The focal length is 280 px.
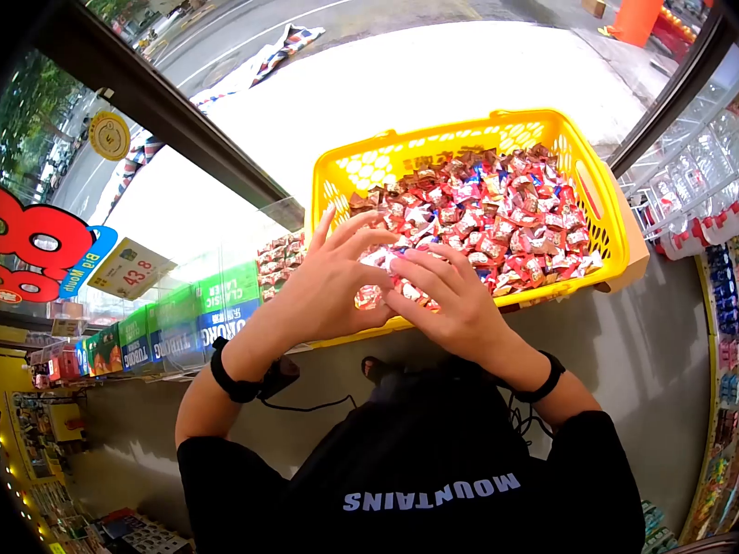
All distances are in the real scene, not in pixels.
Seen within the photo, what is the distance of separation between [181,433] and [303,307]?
0.25 metres

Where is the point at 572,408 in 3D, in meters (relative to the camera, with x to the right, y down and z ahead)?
(0.279, 0.182, 0.286)

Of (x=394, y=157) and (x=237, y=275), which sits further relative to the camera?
(x=237, y=275)

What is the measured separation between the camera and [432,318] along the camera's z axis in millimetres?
262

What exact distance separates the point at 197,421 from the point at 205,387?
0.171 feet

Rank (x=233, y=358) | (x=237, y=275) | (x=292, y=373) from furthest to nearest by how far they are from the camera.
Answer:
(x=237, y=275) → (x=292, y=373) → (x=233, y=358)

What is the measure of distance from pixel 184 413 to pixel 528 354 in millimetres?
423

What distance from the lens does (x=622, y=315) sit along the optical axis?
1.35 metres

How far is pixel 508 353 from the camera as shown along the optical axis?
28.2 cm

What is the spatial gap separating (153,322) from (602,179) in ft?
4.32

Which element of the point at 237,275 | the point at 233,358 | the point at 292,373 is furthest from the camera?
the point at 237,275

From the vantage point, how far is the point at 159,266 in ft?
2.21

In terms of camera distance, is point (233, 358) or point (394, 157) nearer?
point (233, 358)

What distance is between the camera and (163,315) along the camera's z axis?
0.80 m

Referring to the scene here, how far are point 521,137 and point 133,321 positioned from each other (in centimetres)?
143.7

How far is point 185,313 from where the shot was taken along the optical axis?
769 mm

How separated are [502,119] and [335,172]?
0.31 metres

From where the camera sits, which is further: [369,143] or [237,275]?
[237,275]

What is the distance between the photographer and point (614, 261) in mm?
311

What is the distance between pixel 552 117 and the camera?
359 mm

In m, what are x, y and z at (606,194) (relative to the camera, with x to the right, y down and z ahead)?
(0.363, -0.134, 0.311)

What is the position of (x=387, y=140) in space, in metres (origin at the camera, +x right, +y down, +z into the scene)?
(0.026, -0.223, 0.425)

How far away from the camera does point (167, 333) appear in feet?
2.59
